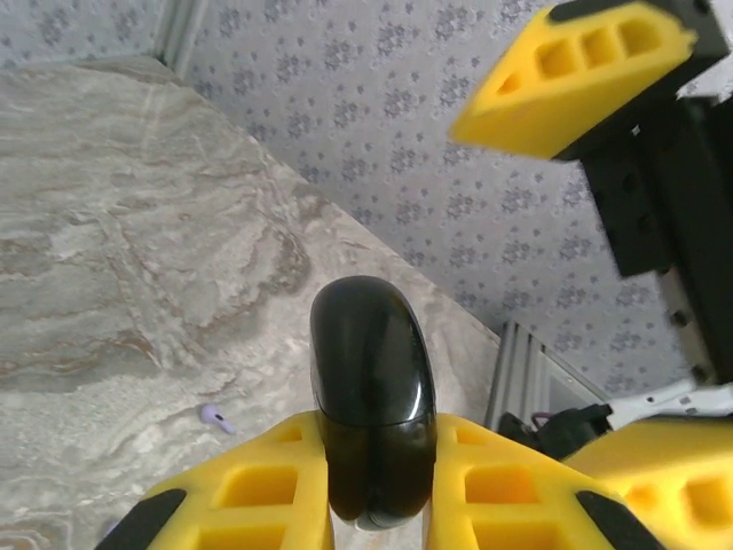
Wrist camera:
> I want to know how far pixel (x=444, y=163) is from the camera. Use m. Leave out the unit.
0.705
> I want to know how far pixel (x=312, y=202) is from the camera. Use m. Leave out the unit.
0.684
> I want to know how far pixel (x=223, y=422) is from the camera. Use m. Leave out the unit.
0.383
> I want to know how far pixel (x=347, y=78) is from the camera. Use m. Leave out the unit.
0.699
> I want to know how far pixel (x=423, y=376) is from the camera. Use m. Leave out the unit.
0.075
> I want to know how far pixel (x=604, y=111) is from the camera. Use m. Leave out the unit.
0.133
